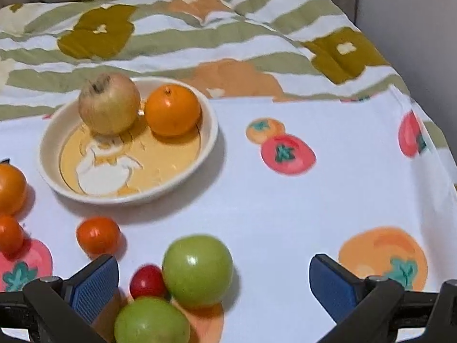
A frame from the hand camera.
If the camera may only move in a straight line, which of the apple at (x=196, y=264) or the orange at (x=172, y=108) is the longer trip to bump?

the orange

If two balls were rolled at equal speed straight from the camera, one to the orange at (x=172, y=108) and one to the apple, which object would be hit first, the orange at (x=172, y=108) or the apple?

the apple

